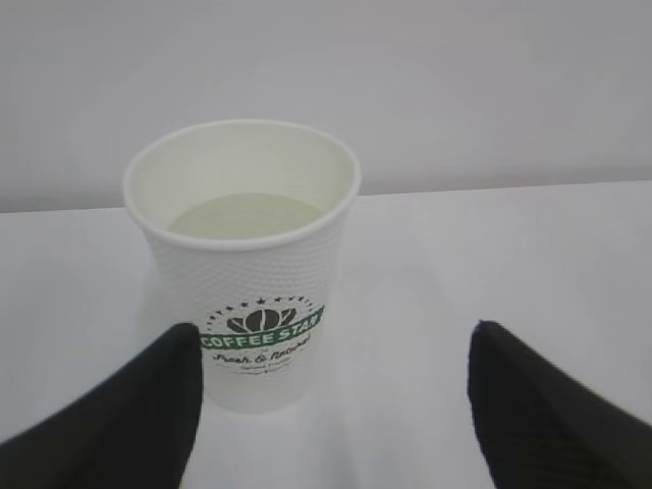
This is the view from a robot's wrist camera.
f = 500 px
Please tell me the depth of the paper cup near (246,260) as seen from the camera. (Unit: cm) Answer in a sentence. The depth is 16.0 cm.
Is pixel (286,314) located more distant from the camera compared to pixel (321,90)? no
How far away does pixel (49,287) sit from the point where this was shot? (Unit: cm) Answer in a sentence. The camera is 30.2 cm from pixel (49,287).
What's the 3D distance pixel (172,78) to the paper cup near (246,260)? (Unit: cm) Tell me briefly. Best guess: 21.8 cm.
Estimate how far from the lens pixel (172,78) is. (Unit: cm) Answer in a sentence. The depth is 33.3 cm.
